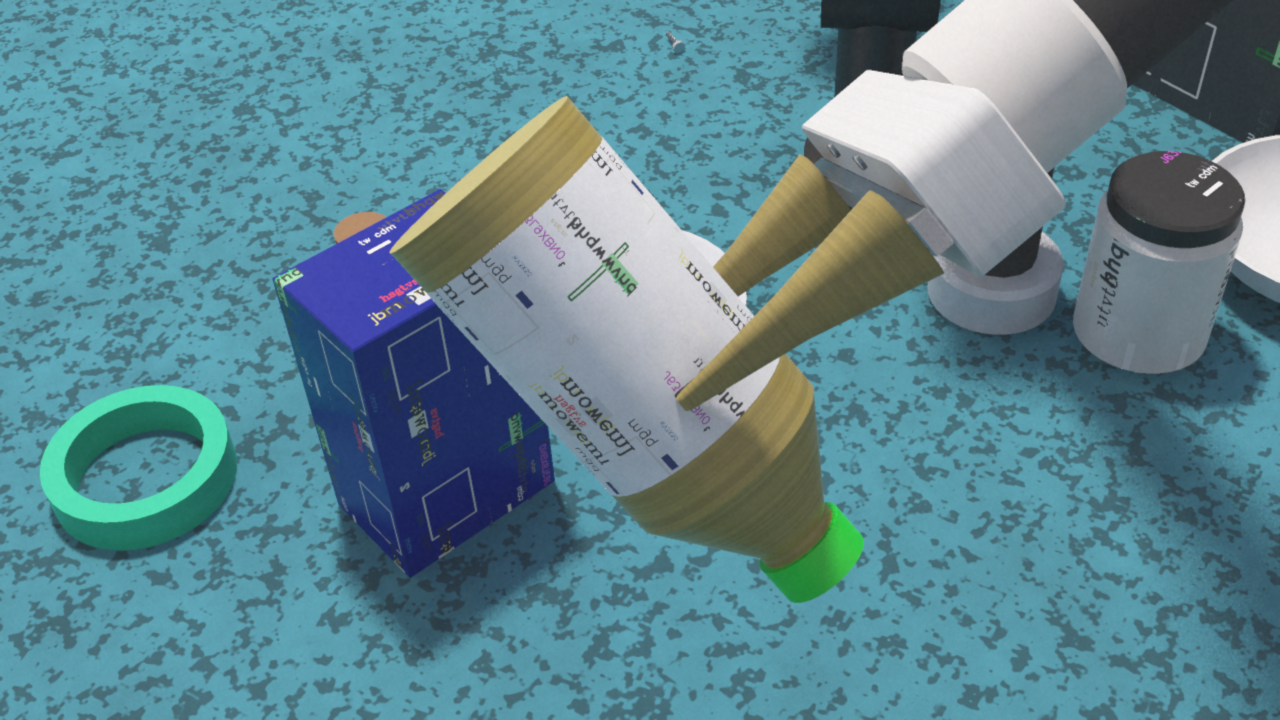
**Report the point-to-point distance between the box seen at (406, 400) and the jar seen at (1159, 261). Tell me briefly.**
roughly 40.8 cm

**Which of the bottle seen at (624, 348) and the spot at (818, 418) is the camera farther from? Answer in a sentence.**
The spot at (818, 418) is the farther one.

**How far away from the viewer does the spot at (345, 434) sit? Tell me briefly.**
About 71.9 cm from the camera.

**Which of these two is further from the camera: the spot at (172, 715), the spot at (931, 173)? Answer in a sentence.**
The spot at (172, 715) is the more distant one.

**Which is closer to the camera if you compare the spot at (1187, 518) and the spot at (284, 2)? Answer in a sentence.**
The spot at (1187, 518) is nearer the lens.

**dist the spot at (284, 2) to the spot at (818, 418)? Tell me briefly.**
Best guess: 62.3 cm.

